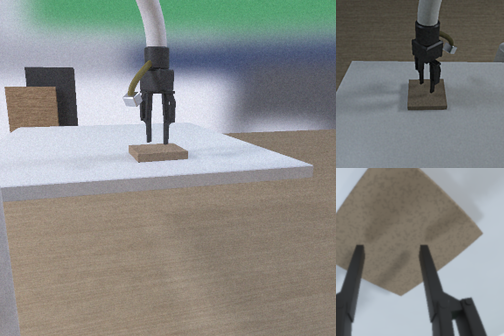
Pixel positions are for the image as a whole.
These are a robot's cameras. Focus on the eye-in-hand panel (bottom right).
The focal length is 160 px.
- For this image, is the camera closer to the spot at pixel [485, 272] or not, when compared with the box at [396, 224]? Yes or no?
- no
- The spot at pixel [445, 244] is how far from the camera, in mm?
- I'd estimate 148 millimetres.
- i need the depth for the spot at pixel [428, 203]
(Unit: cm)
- Roughly 11.8 centimetres.
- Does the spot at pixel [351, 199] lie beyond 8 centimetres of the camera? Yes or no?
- yes
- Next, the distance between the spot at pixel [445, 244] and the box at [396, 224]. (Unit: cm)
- Somewhere around 5.0 centimetres.
